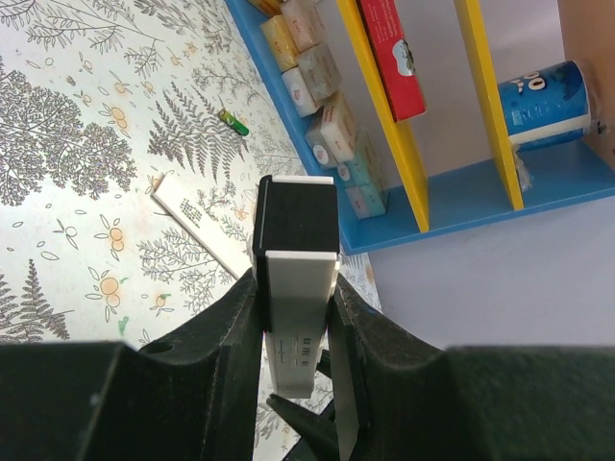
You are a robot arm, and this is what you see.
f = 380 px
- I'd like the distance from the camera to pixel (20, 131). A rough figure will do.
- 0.22 m.
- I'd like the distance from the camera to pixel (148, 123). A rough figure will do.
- 0.31 m.
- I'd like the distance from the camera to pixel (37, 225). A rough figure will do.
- 0.21 m.
